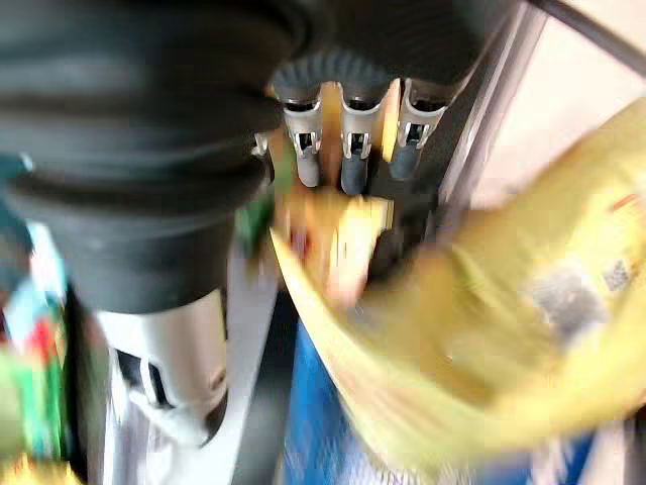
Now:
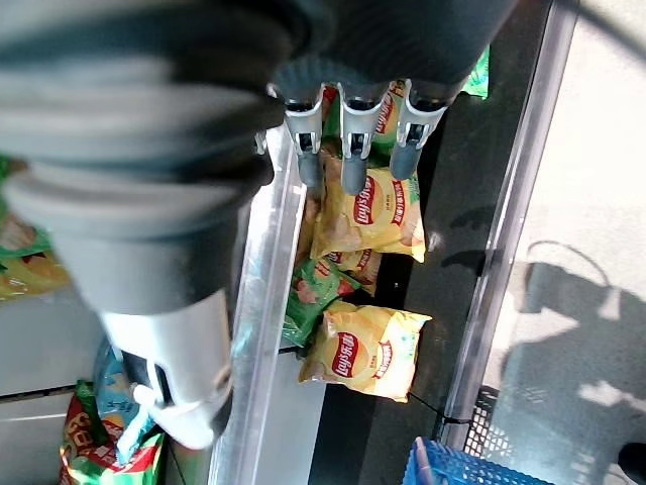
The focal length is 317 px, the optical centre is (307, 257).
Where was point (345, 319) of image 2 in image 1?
[301, 202]
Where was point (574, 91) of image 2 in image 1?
out of view
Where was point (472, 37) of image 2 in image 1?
on the gripper
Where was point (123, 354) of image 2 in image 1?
on the gripper
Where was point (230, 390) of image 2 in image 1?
on the gripper
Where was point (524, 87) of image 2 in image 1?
out of view
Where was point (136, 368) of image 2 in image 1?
on the gripper
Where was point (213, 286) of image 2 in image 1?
on the gripper
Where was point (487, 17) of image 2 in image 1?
on the gripper
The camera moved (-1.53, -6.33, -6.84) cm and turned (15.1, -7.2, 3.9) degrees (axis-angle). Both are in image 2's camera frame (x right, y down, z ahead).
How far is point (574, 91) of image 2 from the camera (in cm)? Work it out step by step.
Match in image 1: out of view, so can't triangulate
Depth ≈ 62.3 cm
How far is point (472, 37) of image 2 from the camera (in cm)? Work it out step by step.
Match in image 1: it moves with the camera, so can't triangulate
Depth ≈ 7.5 cm
